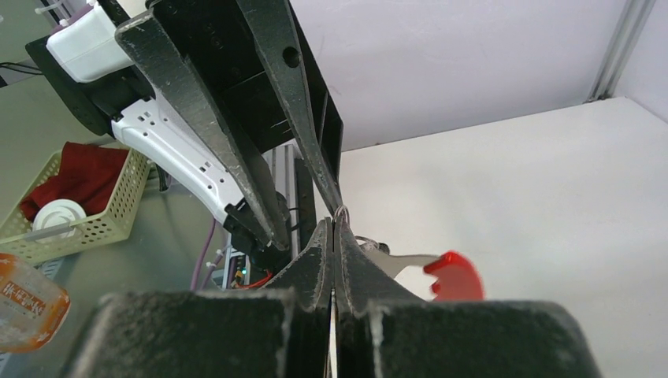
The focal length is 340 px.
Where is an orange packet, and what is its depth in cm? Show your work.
Location: (24, 299)
Opposite edges: (35, 268), (35, 350)
Span in the image = 350 - 268 = 82 px
Actual span ≈ 12.0 cm
Distance from the camera = focal length · actual span / span in the image = 340 · 12.0 / 82 = 49.8 cm
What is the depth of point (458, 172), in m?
0.651
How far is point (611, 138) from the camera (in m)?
0.646
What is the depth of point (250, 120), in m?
0.198
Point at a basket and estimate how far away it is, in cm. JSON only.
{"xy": [110, 216], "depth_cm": 61.5}
